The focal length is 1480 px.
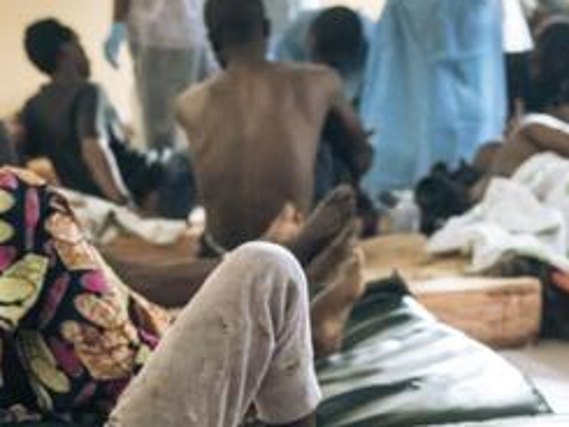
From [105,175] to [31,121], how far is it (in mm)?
404

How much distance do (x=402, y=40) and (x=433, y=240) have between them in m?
1.34

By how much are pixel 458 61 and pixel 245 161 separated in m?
1.87

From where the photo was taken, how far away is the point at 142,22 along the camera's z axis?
6360 millimetres

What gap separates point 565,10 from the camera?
7913 mm

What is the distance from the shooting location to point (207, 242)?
15.2ft

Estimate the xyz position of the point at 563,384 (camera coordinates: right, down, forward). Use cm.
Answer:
(74, 45, 399)

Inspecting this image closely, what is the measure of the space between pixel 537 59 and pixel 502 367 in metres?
4.04

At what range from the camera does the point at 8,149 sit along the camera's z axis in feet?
12.9

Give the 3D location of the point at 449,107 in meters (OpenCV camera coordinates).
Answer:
(0.67, -0.43, 6.13)

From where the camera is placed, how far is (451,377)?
3344mm

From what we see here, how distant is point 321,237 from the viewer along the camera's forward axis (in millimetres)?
3356

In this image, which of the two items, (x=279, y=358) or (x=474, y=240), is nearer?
(x=279, y=358)

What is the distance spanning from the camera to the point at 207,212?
4.62m

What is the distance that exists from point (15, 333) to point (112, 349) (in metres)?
0.22

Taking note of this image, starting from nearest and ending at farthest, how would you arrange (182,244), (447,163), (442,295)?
1. (442,295)
2. (182,244)
3. (447,163)

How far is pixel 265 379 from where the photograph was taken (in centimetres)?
233

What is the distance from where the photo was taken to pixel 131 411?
7.16 ft

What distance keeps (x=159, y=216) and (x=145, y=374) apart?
3.74 m

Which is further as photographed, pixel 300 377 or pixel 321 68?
pixel 321 68

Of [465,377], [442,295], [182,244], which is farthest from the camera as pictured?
[182,244]

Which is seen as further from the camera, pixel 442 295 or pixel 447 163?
pixel 447 163

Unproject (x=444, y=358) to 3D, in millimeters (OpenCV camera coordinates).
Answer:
(374, 340, 3505)
